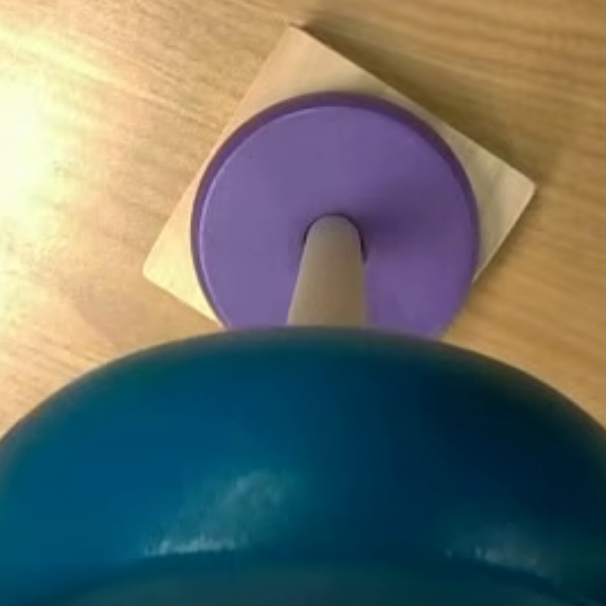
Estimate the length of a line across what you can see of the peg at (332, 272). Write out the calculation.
Actual size ≈ 1.4 cm
Edge pixels: (298, 272), (364, 272)
Size in pixels = 364 - 298 = 66 px
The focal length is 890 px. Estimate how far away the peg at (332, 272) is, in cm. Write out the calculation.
Distance from the camera = focal length × actual size / size in pixels = 890 × 1.4 / 66 = 18.9 cm
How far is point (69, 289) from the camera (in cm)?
27.9
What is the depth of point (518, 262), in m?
0.27
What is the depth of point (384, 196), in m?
0.23
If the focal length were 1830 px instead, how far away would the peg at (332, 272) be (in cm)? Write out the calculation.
Distance from the camera = focal length × actual size / size in pixels = 1830 × 1.4 / 66 = 38.8 cm
